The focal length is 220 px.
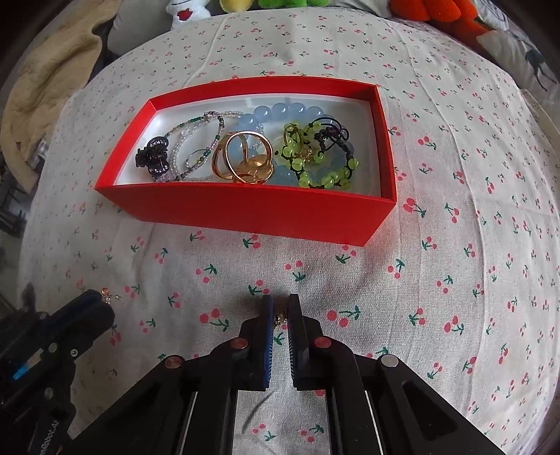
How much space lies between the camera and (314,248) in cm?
12.7

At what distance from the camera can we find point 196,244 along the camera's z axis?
0.450 ft

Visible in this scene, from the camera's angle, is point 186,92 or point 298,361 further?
point 186,92

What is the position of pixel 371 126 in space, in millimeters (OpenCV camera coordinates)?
(52, -70, 104)

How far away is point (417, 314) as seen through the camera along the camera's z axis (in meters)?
0.11

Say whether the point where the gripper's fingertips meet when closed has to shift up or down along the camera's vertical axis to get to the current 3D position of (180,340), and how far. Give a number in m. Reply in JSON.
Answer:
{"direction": "down", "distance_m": 0.025}

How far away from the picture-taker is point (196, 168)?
0.368 ft

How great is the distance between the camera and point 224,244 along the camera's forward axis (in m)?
0.14

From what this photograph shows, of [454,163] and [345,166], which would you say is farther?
[454,163]

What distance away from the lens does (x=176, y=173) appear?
117mm

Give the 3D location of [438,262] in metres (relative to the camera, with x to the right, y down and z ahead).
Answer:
(0.102, 0.010, 0.114)

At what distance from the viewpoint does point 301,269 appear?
124 millimetres

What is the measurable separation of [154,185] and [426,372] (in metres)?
0.19

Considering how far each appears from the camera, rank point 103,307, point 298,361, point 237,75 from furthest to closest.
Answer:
point 237,75
point 103,307
point 298,361

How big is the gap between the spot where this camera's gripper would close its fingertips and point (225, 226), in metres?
0.06

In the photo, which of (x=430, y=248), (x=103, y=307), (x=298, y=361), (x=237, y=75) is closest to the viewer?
(x=298, y=361)

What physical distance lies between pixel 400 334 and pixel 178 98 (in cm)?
22.6

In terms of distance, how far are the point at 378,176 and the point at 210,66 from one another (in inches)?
10.77

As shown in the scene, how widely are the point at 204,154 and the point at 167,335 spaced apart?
11.7cm

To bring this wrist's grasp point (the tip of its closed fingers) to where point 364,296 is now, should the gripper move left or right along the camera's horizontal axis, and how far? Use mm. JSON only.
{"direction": "right", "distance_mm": 46}

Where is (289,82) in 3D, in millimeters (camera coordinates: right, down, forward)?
(6, -107, 111)

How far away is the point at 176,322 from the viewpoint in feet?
0.41

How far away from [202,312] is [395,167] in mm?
170

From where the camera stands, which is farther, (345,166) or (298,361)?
(345,166)

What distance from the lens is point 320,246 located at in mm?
127

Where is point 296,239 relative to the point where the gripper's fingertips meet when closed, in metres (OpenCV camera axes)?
(0.008, -0.041, 0.001)

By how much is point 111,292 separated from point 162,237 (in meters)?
0.07
